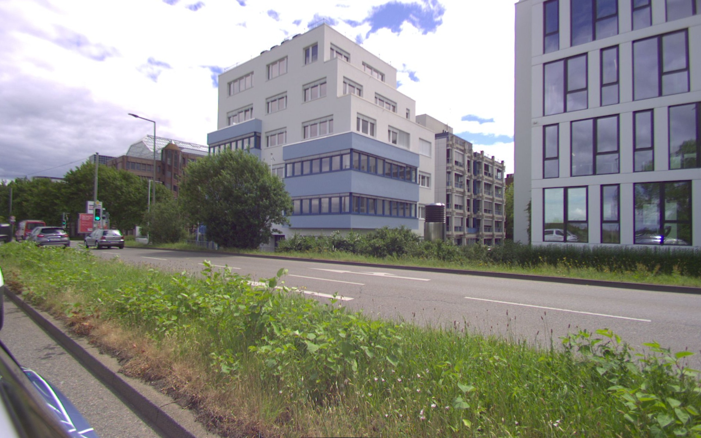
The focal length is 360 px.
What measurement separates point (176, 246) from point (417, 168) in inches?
987

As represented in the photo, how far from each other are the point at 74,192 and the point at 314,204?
5163cm

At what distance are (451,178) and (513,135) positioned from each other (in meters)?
31.2

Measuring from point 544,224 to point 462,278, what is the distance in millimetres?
13122

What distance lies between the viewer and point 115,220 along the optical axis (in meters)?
66.1

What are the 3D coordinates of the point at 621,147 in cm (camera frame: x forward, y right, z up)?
(1838, 1396, 347)

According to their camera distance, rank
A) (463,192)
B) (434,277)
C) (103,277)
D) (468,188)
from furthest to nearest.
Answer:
(468,188), (463,192), (434,277), (103,277)

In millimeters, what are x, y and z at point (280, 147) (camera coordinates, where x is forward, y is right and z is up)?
(38116, -6736, 7160)

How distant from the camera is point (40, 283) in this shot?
290 inches

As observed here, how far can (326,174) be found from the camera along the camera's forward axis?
32.5 meters

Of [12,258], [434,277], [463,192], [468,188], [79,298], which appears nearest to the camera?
[79,298]

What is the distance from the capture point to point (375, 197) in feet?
110

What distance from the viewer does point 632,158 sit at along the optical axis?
1806 centimetres

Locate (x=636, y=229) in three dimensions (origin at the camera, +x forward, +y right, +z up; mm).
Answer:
(17864, 14297, -564)

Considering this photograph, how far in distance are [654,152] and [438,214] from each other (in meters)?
11.0

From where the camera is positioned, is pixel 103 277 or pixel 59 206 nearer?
pixel 103 277

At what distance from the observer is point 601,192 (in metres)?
18.9

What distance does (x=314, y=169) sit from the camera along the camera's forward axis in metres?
39.9

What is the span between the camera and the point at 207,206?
21477 millimetres

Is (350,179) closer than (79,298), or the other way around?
(79,298)

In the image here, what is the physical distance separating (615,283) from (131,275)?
1090 cm

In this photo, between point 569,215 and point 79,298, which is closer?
point 79,298

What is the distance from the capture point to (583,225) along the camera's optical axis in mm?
23076
